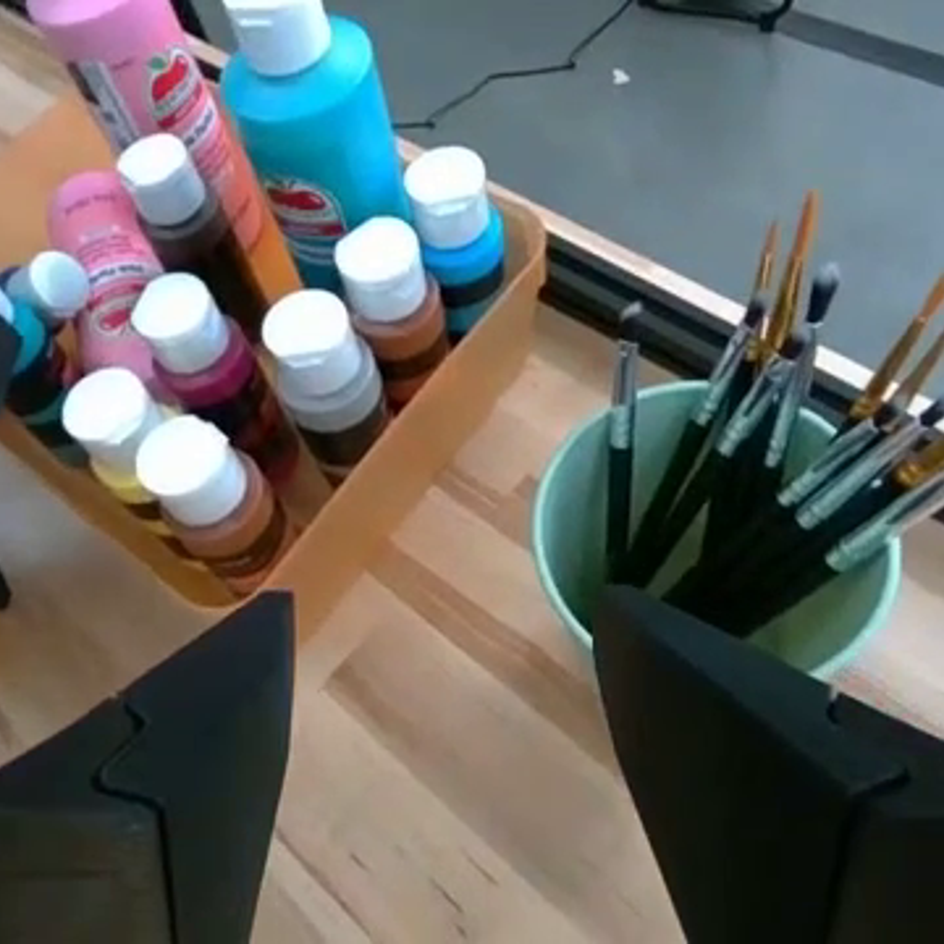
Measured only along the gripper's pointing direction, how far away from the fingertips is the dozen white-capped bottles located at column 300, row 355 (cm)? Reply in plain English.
I'd say 15.7 cm.

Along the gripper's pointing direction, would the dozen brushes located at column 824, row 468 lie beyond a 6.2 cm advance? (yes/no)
yes

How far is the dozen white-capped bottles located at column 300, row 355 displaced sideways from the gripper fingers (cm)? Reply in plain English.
Best guess: 3.5 cm to the left.

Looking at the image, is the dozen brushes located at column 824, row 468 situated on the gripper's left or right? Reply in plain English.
For the dozen brushes located at column 824, row 468, it's right.

